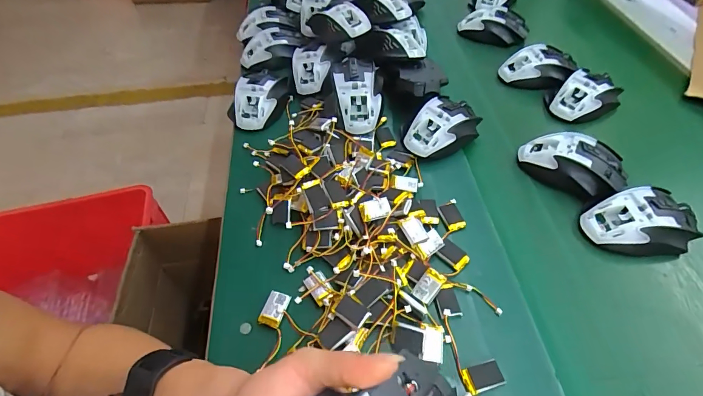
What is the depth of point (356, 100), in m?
0.474
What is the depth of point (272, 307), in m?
0.351
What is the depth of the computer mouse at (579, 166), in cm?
45.1
